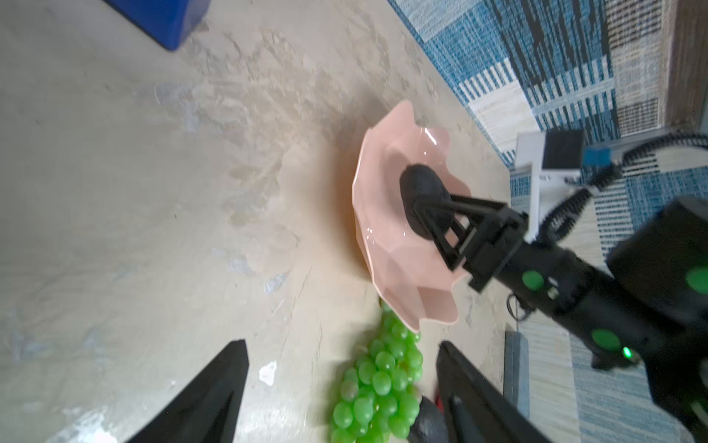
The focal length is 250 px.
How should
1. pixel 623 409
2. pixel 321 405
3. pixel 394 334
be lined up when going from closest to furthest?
pixel 321 405, pixel 394 334, pixel 623 409

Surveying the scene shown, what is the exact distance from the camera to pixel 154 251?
0.17 m

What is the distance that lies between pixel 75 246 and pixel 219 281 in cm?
8.5

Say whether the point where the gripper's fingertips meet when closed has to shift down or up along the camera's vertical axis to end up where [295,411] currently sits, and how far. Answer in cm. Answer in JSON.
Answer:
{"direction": "down", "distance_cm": 11.8}

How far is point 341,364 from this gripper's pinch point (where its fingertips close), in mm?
199

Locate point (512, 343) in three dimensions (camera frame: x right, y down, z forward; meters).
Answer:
(0.409, 0.288, 0.590)

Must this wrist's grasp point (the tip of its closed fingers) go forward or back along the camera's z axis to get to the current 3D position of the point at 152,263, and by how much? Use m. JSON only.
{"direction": "forward", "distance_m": 0.077}

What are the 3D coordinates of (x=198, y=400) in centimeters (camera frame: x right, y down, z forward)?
(-3.9, 4.8, 6.8)

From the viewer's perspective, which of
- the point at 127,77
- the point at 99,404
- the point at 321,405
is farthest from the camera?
the point at 321,405

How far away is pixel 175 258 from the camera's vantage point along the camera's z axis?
0.18 m

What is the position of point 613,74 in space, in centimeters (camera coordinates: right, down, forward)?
(58.0, -27.5, 52.5)

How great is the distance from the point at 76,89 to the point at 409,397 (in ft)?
1.14

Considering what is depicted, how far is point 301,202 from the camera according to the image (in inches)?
10.09

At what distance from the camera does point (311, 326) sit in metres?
0.25

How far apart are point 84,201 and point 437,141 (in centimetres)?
36.6

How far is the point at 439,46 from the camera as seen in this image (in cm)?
52.7

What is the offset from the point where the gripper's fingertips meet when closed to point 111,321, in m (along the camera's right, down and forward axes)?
(-0.142, 0.012, 0.060)

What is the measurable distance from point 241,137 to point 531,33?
590 mm

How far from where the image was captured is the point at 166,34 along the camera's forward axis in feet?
0.58

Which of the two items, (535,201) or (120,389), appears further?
(535,201)

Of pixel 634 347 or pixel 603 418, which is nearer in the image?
pixel 634 347

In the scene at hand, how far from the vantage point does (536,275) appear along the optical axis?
8.63 inches

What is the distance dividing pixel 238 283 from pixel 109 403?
95 millimetres

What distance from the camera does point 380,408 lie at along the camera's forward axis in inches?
9.49

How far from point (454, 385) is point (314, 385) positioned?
20.1 cm

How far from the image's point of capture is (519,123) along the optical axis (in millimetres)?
682

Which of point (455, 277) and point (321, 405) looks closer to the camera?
point (321, 405)
